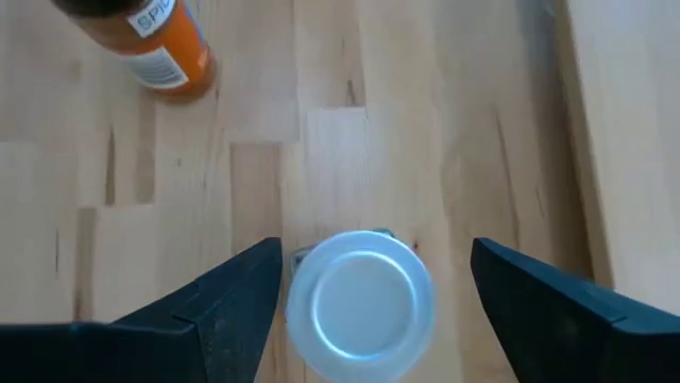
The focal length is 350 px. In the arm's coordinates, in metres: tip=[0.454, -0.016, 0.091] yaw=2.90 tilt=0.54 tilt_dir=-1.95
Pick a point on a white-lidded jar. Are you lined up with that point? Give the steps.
White-lidded jar: pixel (359, 304)
Where the gripper would land: (379, 251)
Error right in the picture ≈ -0.007 m
Error up in the picture ≈ -0.015 m
Picture right, in the arm's axes = (cos(yaw), sin(yaw)) = (cos(2.90), sin(2.90)) = (-0.971, 0.239)
Picture up, in the arm's axes = (-sin(yaw), cos(yaw)) = (-0.239, -0.971)
Move = error right * picture right + error up * picture up = -0.007 * (-0.971, 0.239) + (-0.015) * (-0.239, -0.971) = (0.010, 0.013) m
New position = tip + move = (0.454, -0.016) + (0.010, 0.013) = (0.464, -0.003) m
Distance to move = sqrt(0.010^2 + 0.013^2) = 0.016 m
Lined up (within 0.02 m)? 0.016 < 0.02, so yes
